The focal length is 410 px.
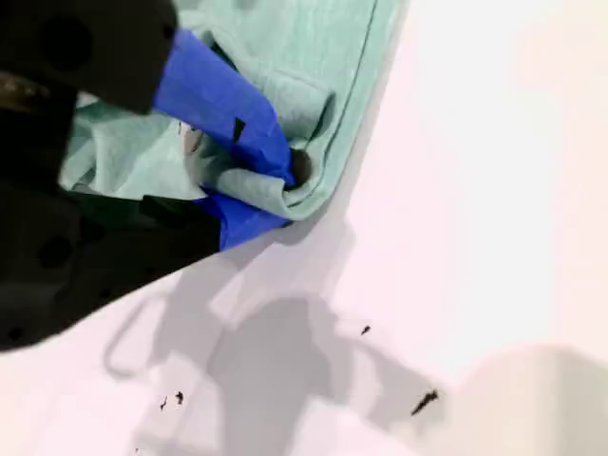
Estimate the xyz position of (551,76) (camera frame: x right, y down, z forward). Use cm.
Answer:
(4.2, -3.0, 7.8)

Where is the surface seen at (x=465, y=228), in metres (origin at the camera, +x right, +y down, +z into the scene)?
(0.028, 0.002, 0.083)

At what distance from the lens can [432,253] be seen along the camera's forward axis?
8.5 centimetres

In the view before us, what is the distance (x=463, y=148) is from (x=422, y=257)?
2.6 cm

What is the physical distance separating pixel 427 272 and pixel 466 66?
0.157ft

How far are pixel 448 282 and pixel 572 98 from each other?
1.72 inches

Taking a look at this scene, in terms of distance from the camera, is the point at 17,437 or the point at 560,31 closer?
the point at 560,31

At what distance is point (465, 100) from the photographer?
86mm

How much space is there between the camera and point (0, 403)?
0.16 meters

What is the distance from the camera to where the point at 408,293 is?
0.09 meters

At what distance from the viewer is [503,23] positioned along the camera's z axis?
0.08m

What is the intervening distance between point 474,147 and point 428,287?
1.29 inches

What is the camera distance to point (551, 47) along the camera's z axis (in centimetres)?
7.9

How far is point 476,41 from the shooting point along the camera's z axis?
0.282ft

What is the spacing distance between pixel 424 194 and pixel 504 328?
3.2cm

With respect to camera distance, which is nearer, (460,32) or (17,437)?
(460,32)

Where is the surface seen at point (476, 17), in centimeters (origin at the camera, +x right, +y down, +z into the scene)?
(3.1, -4.6, 8.6)

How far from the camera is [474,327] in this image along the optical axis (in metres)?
0.08

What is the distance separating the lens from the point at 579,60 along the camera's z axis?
3.01 inches

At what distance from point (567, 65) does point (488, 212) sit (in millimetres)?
33
